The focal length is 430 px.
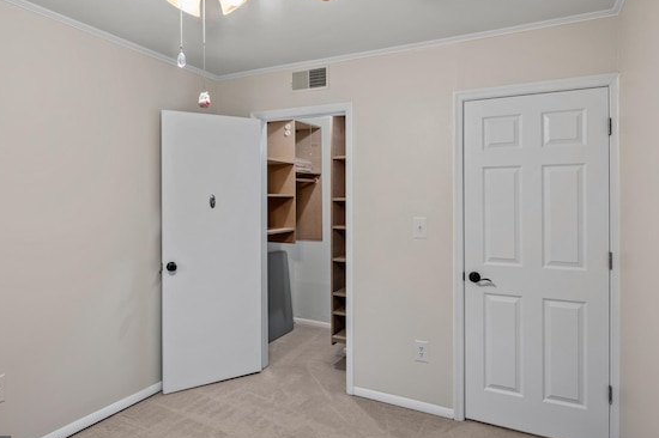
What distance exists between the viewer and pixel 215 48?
2872 millimetres

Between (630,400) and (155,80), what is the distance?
336 cm

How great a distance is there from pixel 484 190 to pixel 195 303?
212cm

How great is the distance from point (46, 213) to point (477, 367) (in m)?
2.70

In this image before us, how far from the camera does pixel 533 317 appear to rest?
2604 millimetres

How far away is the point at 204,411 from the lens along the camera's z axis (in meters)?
2.79

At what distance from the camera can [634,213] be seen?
6.72 ft

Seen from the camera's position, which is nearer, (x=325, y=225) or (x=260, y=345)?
(x=260, y=345)

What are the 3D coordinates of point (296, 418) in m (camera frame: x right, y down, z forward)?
(-0.21, 1.26, 2.74)

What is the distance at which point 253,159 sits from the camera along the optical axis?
131 inches

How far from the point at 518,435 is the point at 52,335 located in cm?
274

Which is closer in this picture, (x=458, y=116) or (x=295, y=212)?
(x=458, y=116)

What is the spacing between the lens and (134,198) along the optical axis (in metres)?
2.85

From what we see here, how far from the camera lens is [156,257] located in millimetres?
3042

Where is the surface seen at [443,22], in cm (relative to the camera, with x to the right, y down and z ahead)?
(66, -114, 248)

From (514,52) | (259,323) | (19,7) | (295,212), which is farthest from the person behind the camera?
(295,212)

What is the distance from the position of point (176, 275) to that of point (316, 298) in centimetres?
204

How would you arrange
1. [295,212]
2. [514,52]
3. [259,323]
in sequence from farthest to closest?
[295,212] > [259,323] > [514,52]

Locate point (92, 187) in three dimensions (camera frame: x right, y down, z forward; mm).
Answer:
(-1447, -195, 2562)

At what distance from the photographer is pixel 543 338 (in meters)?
2.59

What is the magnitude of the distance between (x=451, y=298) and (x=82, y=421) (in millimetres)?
2367

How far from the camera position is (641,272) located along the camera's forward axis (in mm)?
1921

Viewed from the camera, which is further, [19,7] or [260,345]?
[260,345]
